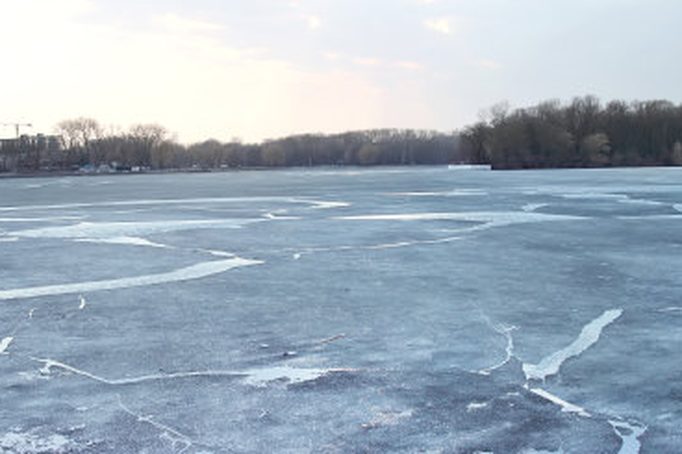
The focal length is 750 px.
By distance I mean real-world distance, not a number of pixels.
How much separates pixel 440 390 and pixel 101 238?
10.4m

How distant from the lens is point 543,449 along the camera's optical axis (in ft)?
12.9

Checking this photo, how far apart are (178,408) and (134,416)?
0.27m

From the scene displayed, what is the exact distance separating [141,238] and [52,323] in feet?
23.6

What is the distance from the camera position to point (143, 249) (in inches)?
480

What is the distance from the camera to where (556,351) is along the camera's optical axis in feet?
19.4

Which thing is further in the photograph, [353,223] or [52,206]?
[52,206]

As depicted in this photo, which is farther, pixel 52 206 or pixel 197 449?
pixel 52 206

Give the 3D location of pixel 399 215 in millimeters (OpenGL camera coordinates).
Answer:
(1426, 268, -18648)

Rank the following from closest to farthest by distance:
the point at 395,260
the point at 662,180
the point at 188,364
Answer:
the point at 188,364 < the point at 395,260 < the point at 662,180

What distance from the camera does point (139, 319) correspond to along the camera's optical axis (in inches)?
274

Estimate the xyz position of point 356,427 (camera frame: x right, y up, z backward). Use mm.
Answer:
(87, -1130, -4234)

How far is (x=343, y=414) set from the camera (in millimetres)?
4446

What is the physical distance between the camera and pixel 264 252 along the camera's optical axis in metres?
11.6

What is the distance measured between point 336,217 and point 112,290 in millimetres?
10061

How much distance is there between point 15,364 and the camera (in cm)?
546

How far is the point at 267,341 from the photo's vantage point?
20.3 feet

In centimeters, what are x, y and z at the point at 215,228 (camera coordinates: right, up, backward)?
(-264, -4, -1572)

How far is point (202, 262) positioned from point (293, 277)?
1.96 metres

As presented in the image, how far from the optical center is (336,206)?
2253cm

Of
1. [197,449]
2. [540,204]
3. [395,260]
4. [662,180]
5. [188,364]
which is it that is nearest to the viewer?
[197,449]

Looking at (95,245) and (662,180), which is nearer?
(95,245)

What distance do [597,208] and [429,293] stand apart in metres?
14.1
